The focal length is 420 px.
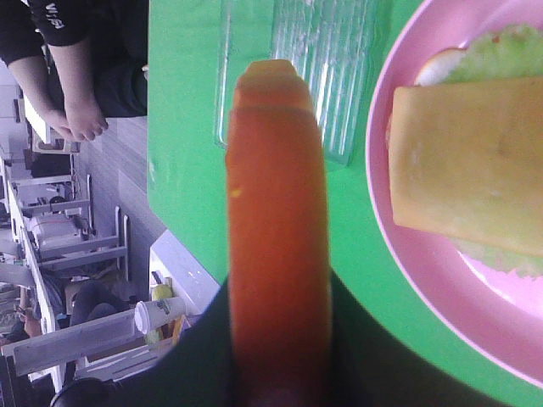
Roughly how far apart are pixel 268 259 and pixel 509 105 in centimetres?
17.1

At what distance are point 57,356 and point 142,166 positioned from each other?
4.828 ft

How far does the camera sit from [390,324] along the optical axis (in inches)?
12.05

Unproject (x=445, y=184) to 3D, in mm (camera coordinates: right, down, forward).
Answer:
(91, -2, 224)

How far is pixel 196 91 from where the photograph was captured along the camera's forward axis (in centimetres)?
52.1

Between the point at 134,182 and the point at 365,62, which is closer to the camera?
the point at 365,62

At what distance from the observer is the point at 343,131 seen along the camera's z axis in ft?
1.062

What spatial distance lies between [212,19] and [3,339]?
248.3cm

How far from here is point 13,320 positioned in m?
2.356

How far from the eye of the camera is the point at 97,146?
330.9cm

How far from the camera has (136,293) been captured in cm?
294.9

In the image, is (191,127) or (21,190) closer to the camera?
(191,127)

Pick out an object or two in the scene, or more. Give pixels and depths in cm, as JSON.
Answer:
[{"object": "cheese", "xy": [467, 160], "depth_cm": 21.2}]

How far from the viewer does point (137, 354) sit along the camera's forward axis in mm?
1170

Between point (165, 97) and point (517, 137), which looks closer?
point (517, 137)

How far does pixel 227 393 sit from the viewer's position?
0.224 feet

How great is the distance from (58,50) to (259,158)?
3.075 feet

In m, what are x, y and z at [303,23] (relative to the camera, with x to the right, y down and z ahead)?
(0.026, -0.135, 0.350)
